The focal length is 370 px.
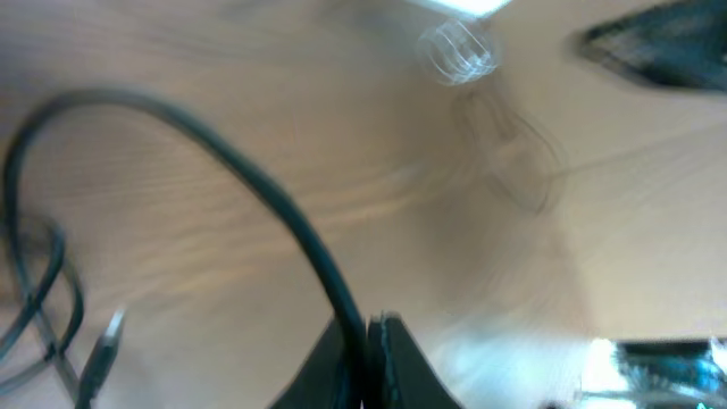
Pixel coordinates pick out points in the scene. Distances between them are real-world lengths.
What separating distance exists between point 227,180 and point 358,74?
258 mm

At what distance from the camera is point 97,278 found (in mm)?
239

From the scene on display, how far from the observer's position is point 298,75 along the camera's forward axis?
0.417m

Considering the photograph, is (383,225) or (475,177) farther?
(475,177)

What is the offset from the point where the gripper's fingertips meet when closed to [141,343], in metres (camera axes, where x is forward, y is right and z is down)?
(0.150, -0.150, 0.059)

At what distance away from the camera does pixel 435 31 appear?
70.2cm

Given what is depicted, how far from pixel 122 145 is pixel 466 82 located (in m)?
0.635

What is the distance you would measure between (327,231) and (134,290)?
18.1 centimetres

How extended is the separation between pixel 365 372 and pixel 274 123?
0.334m

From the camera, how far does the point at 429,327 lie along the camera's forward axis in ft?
1.489

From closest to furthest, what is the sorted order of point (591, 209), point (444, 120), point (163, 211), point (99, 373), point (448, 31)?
point (99, 373) → point (163, 211) → point (444, 120) → point (448, 31) → point (591, 209)

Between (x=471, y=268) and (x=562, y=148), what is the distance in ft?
1.451

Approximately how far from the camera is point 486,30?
2.807 feet

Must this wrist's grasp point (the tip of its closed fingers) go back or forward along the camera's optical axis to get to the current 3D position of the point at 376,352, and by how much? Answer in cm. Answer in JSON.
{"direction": "back", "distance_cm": 1.7}

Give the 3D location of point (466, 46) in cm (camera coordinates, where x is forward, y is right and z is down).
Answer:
(79.0, 21.5, -34.2)

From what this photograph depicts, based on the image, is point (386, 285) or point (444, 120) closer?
point (386, 285)

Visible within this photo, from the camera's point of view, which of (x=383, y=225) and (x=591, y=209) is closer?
(x=383, y=225)

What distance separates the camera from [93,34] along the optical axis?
0.278 m

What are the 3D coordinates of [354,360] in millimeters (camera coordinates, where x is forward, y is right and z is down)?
(76, -2, 32)

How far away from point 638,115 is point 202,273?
2.706 feet

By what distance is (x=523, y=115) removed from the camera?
85.5 cm

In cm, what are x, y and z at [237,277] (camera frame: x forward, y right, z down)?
(30.4, -10.6, 6.0)

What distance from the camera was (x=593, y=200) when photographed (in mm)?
809

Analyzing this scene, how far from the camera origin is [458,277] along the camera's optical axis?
525 mm

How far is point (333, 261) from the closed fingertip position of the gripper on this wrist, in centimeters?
28.6

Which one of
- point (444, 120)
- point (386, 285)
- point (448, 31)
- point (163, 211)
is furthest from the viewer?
point (448, 31)

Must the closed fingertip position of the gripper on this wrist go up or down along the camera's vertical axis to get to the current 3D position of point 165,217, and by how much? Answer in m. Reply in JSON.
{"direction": "up", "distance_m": 0.024}
